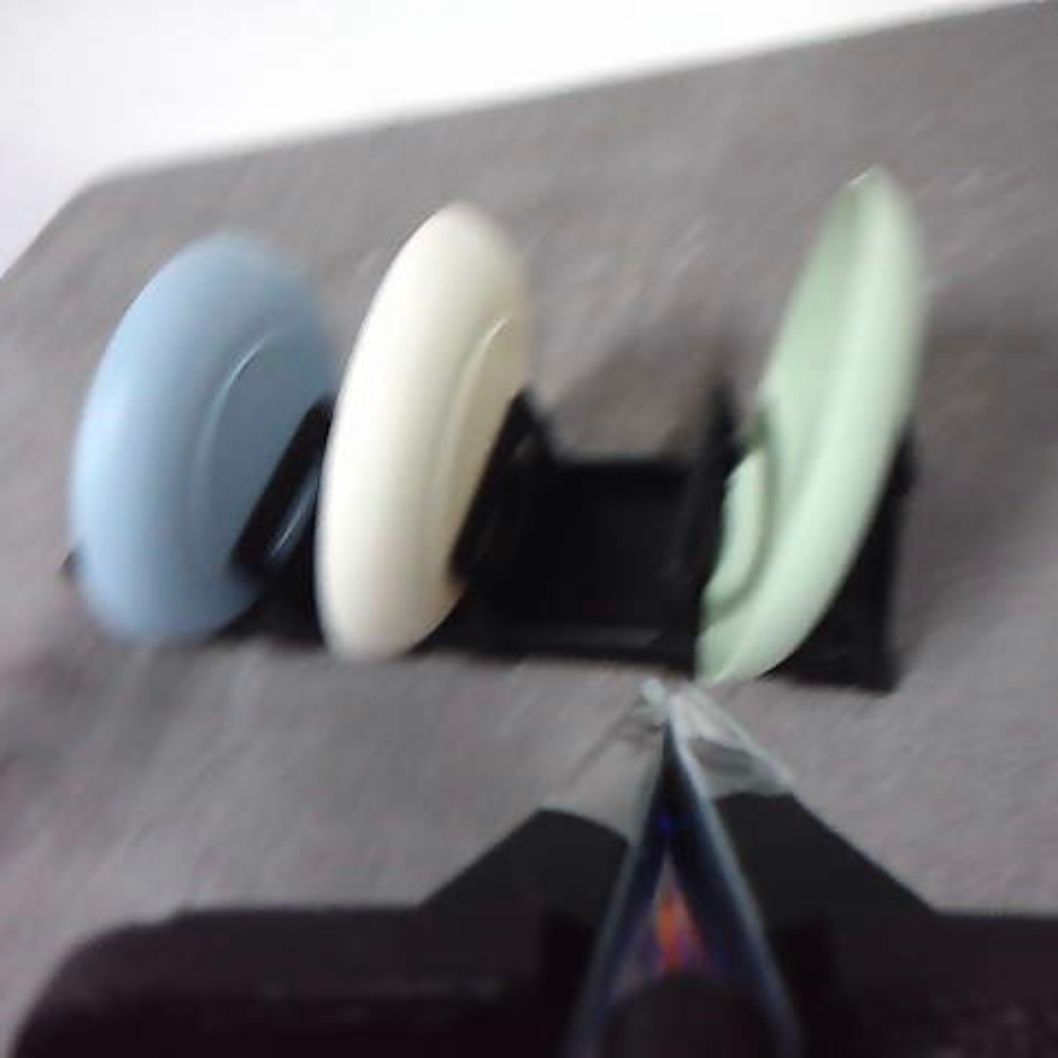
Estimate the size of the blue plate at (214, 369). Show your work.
Actual size: about 19.2 cm
Opposite edges: (120, 636), (265, 247)
Size in the image = sqrt((265 - 120)^2 + (636 - 247)^2) = 415 px
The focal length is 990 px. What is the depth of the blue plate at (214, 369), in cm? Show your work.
Depth = focal length * actual size / size in the image = 990 * 19.2 / 415 = 45.8 cm
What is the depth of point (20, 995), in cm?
44.7
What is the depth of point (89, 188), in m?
0.946
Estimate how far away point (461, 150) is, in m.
0.770
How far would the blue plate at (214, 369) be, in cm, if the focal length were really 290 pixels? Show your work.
Depth = focal length * actual size / size in the image = 290 * 19.2 / 415 = 13.4 cm
